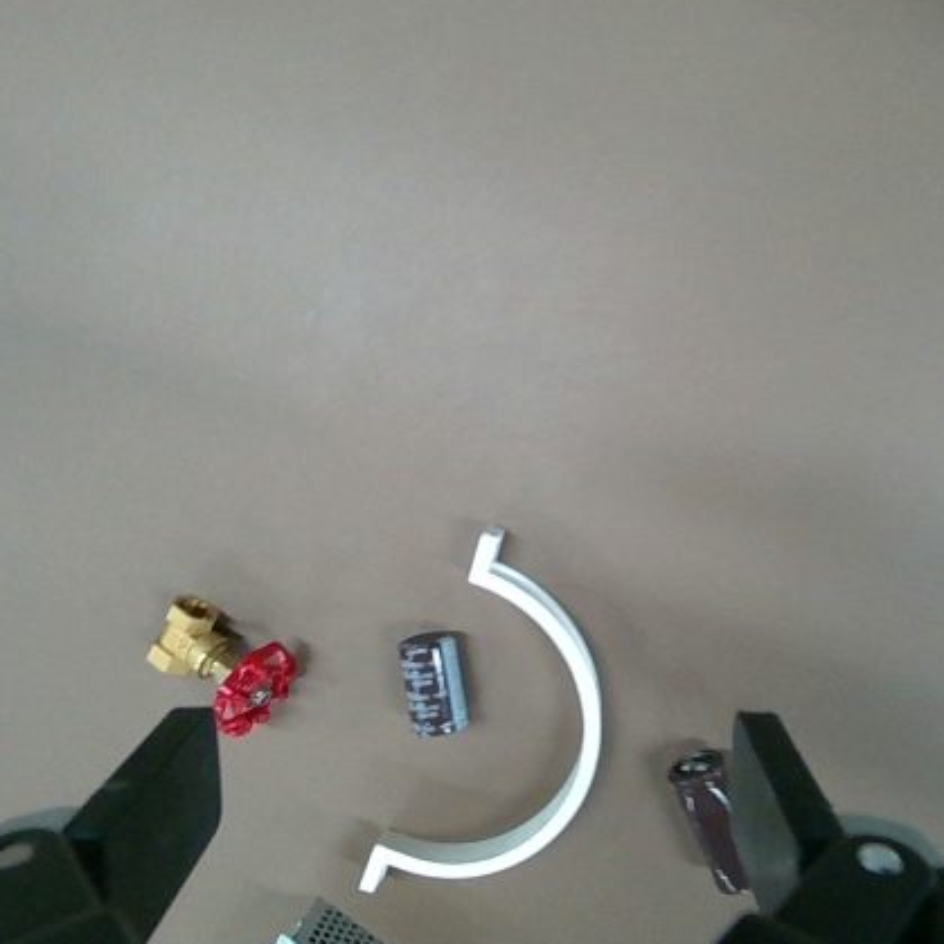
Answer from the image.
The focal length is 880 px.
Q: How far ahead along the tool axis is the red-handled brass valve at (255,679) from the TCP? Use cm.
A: 26.2 centimetres
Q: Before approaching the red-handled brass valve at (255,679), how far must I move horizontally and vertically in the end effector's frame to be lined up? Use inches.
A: left 5.0 inches and down 3.4 inches
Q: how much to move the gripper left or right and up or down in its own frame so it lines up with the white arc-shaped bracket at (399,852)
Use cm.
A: left 5.7 centimetres and down 18.0 centimetres
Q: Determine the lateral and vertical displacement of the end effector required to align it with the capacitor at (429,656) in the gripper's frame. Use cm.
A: left 4.0 centimetres and down 7.5 centimetres
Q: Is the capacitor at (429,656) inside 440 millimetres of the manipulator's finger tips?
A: yes
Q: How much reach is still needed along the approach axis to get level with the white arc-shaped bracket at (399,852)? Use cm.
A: 26.7 centimetres
